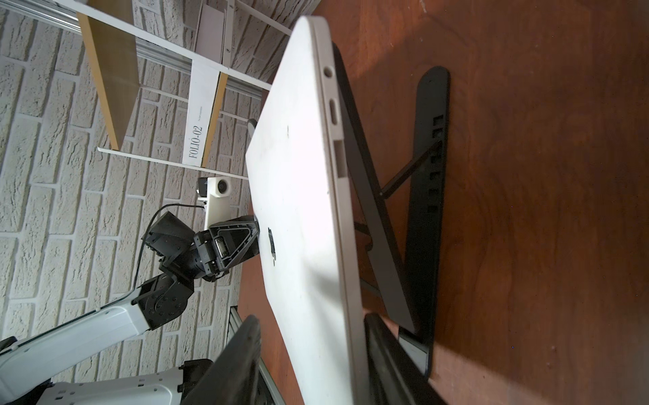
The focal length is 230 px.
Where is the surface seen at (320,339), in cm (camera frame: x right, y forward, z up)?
(0.4, 10.7, -6.2)

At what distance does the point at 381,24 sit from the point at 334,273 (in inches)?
12.81

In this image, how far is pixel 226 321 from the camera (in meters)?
0.763

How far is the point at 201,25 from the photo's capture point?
1.348 feet

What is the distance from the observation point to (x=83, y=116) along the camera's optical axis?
0.620 meters

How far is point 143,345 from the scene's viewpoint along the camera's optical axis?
64.9 cm

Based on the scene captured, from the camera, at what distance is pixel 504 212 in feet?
0.509

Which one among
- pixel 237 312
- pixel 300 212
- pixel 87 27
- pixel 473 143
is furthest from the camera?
pixel 237 312

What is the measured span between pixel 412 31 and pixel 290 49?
0.726ft

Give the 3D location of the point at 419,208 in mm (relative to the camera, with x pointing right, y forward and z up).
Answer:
(98, 210, -9)

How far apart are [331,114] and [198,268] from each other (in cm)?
39.0

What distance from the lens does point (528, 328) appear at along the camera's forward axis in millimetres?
138

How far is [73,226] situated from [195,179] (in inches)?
12.25

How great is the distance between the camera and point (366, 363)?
0.254 feet

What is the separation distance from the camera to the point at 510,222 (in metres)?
0.151

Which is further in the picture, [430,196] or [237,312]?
[237,312]

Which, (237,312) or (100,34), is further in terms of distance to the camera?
(237,312)
